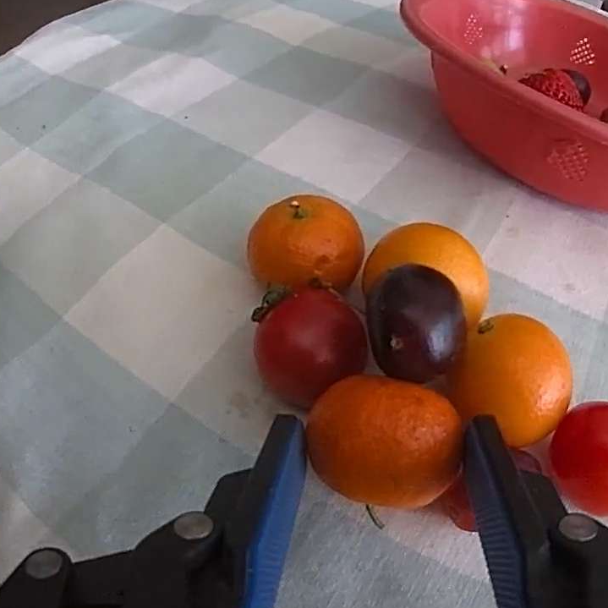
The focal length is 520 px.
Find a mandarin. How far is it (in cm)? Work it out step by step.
Position in the image: (304, 244)
Opposite edges: (247, 244), (364, 242)
Span in pixels = sqrt((364 - 247)**2 + (244 - 242)**2) = 117 px
Actual span ~ 3.7 cm
Depth = focal length * actual span / span in pixels = 520 * 3.7 / 117 = 16.4 cm
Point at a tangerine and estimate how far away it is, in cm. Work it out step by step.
Position in the image: (385, 439)
Opposite edges: (377, 505), (390, 378)
Span in pixels = sqrt((390 - 377)**2 + (505 - 378)**2) = 128 px
Actual span ~ 2.9 cm
Depth = focal length * actual span / span in pixels = 520 * 2.9 / 128 = 11.8 cm
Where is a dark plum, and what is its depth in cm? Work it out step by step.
Position in the image: (414, 322)
Opposite edges: (406, 264), (427, 384)
Span in pixels = sqrt((427 - 406)**2 + (384 - 264)**2) = 122 px
Actual span ~ 2.9 cm
Depth = focal length * actual span / span in pixels = 520 * 2.9 / 122 = 12.4 cm
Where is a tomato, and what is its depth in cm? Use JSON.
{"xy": [309, 345], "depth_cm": 13.4}
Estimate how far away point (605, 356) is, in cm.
17.6
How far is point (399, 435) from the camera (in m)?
0.110
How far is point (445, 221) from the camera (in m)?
0.207
